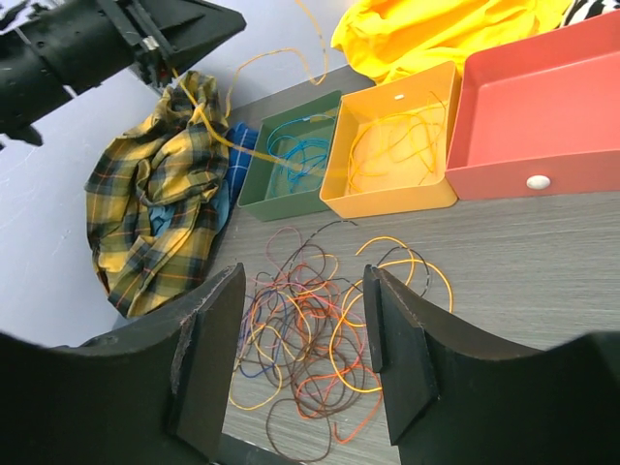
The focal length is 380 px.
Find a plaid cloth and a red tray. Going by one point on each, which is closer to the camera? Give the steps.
Plaid cloth: at (167, 162), depth ≈ 71.5 cm
Red tray: at (539, 115), depth ≈ 46.9 cm
Compare the depths: 46.9 < 71.5
Closer: red tray
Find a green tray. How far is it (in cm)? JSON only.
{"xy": [272, 181], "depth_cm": 72.6}
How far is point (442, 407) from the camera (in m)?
0.069
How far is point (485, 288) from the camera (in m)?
0.412
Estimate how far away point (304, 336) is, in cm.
51.9
